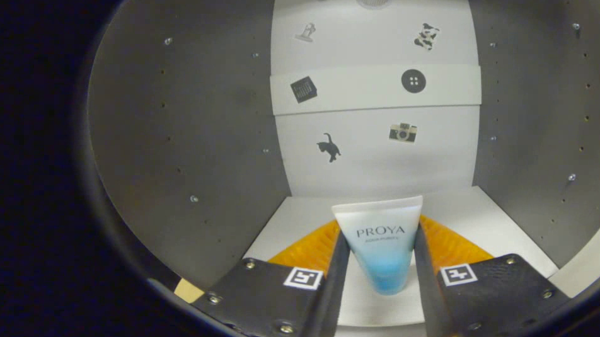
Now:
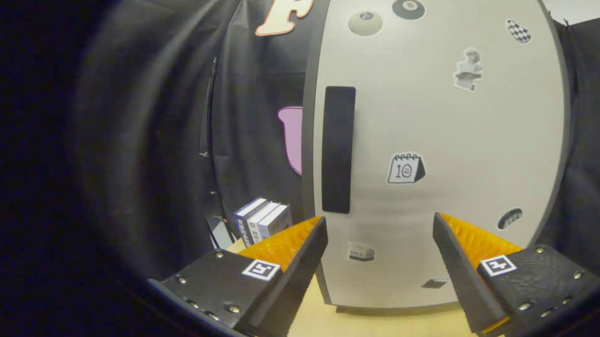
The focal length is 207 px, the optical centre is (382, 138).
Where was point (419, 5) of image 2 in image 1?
out of view
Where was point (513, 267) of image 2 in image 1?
on the gripper
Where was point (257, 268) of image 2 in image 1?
on the gripper
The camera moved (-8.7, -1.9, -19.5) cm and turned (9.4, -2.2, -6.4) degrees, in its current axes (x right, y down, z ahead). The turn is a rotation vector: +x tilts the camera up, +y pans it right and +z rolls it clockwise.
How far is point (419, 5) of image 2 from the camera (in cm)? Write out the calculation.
In image 1: out of view, so can't triangulate
Estimated depth ≈ 19.6 cm
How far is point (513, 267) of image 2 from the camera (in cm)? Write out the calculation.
In image 1: it moves with the camera, so can't triangulate
Estimated depth ≈ 5.8 cm
